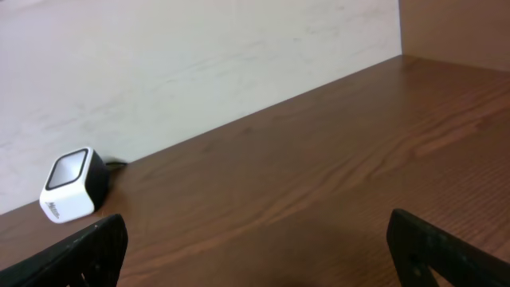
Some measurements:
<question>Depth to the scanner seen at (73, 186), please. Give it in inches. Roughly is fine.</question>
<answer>17 inches.</answer>
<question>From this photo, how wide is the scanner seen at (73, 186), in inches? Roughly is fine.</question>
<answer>4 inches.</answer>
